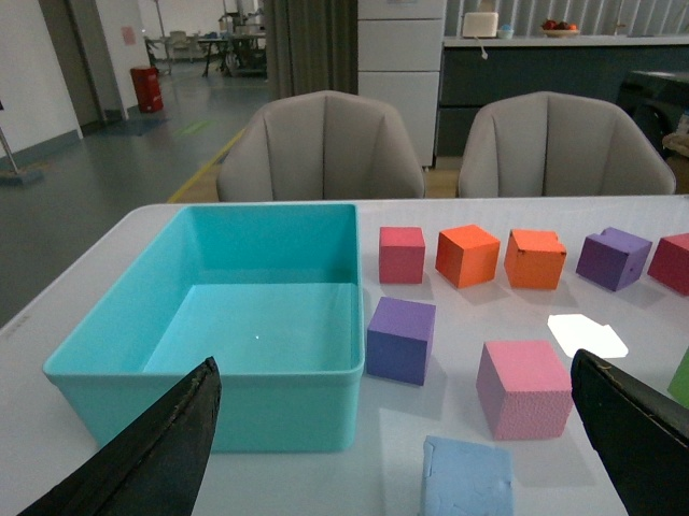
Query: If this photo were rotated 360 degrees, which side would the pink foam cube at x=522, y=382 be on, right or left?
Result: right
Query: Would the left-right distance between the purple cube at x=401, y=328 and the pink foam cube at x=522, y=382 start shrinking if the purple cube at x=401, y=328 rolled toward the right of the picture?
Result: yes
